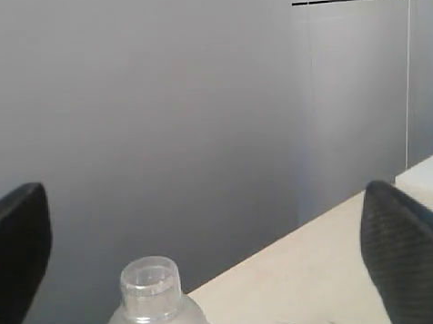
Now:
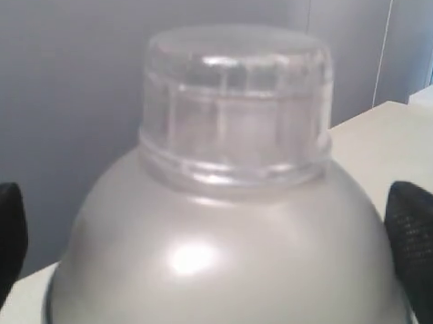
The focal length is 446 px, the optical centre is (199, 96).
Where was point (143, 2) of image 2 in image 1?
[170, 122]
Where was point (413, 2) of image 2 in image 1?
[432, 63]
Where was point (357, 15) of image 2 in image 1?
[371, 88]
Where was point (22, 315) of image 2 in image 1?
out of view
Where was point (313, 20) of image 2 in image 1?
[325, 102]
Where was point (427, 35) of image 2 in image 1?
out of view
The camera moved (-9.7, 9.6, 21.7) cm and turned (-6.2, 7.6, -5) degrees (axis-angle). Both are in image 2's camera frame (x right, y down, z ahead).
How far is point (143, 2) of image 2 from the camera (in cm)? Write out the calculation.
Same point in image 1: (170, 122)
Lens distortion: small
With the camera's turn undone = (170, 122) rotated by (6.2, -7.6, 5) degrees = (110, 68)
Disparity in y = 68 - 2 = 66 px
Pixels from centre = 68 - 96 = -28 px
Depth = (focal length * move down - pixels from centre * move ahead) / disparity = (446 * 9.6 - (-28) * 21.7) / 66 = (4281.6 - (-607.6)) / 66 = 4889.2 / 66 = 74.1 cm
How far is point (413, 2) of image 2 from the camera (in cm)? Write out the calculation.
Same point in image 1: (432, 63)
Lens distortion: small
With the camera's turn undone = (432, 63) rotated by (6.2, -7.6, 5) degrees = (367, 34)
Disparity in x = 367 - 413 = -46 px
Pixels from centre = 367 - 199 = 168 px
Depth = (focal length * move right - pixels from centre * move ahead) / disparity = (446 * (-9.7) - 168 * 21.7) / (-46) = (-4326.2 - 3645.6) / (-46) = -7971.8 / (-46) = 173.3 cm
